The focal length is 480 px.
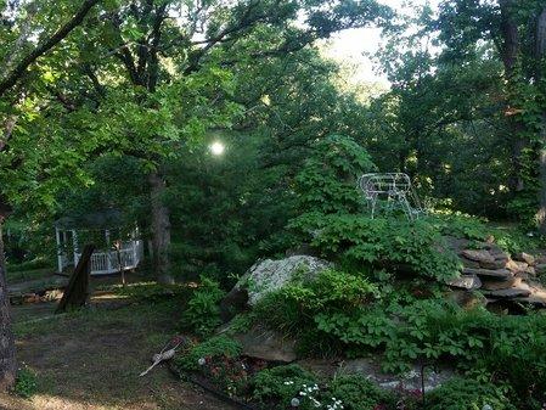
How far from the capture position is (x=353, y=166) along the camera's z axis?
5389mm

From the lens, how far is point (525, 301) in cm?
402

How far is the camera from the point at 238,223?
515 centimetres

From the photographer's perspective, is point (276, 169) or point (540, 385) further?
point (276, 169)

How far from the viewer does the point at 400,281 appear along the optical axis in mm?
4161

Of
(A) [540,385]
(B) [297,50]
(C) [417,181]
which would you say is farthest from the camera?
(B) [297,50]

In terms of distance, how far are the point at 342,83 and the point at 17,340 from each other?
22.4 ft

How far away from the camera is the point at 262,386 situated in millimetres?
3173

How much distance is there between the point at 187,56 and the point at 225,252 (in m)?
3.51

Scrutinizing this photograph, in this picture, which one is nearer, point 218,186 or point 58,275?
point 218,186

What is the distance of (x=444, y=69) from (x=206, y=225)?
3668 millimetres

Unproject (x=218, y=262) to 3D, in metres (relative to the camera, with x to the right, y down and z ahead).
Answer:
(-0.62, 0.64, 5.31)

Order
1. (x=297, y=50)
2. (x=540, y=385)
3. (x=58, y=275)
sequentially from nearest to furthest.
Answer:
(x=540, y=385)
(x=297, y=50)
(x=58, y=275)

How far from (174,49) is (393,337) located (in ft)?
17.7

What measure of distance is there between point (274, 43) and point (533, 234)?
16.4 ft

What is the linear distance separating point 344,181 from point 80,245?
5856 mm

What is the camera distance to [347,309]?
3.72 metres

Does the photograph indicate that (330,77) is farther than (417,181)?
Yes

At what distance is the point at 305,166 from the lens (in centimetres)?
542

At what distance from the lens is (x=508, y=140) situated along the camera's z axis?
17.8 feet

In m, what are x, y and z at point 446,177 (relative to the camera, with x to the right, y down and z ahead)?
(2.13, -0.34, 6.03)

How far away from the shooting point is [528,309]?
3.83m

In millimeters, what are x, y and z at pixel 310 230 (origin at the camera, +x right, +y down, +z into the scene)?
(366, 251, 4721)
